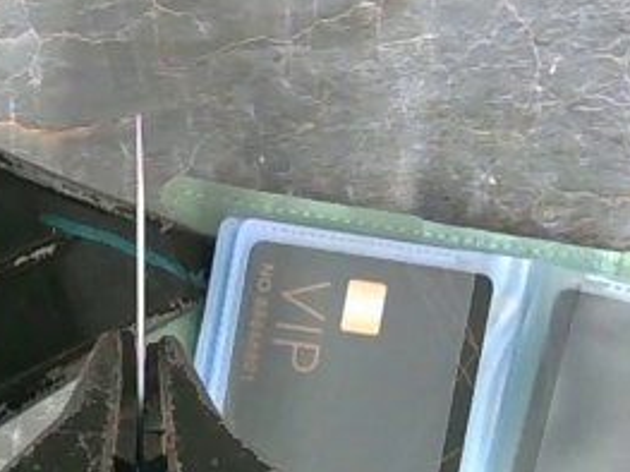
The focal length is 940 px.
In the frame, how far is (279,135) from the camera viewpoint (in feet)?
0.801

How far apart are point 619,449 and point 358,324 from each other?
60mm

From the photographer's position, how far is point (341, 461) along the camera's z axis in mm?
223

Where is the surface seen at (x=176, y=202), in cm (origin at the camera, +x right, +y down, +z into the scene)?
(-3.8, -0.9, 25.5)

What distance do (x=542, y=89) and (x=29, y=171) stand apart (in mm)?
116

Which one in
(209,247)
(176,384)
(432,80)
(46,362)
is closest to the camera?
(176,384)

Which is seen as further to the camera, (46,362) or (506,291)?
(506,291)

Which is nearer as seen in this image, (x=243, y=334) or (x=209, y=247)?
(x=209, y=247)

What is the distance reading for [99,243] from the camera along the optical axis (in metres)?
0.184

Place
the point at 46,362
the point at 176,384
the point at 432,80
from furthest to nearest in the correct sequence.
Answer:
the point at 432,80, the point at 46,362, the point at 176,384

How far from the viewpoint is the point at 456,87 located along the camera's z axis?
0.227 meters

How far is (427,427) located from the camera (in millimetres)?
216

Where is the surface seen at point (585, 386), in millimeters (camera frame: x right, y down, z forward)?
(57, 32, 213)

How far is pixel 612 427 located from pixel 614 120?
0.214ft

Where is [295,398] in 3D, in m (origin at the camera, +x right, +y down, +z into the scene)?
(-0.005, 0.039, 0.228)

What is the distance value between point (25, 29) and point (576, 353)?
181mm

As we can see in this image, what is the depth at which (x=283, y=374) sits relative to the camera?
22.9 centimetres

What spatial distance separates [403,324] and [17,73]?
14.3 cm

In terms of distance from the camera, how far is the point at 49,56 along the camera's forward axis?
0.899 ft

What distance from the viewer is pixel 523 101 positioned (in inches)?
8.73

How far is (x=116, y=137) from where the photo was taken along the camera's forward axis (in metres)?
0.263

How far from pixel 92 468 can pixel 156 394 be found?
0.087 feet
